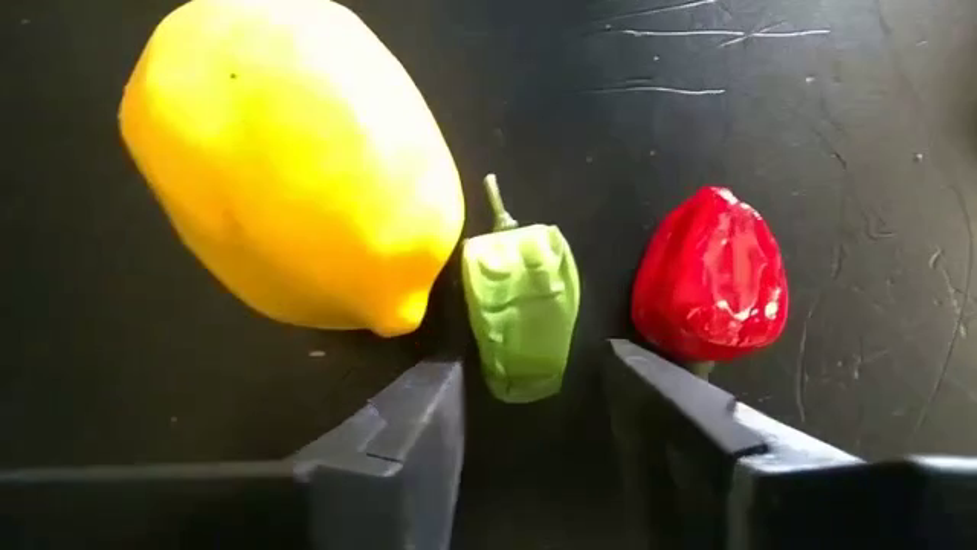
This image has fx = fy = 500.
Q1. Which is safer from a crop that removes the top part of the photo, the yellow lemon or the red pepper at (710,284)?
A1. the red pepper

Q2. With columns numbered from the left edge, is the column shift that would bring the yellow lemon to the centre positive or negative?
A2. positive

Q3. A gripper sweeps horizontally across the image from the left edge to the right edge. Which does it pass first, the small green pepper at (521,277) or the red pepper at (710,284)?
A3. the small green pepper

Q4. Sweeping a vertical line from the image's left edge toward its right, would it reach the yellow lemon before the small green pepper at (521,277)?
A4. yes

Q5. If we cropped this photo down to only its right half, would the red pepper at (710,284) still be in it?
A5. yes

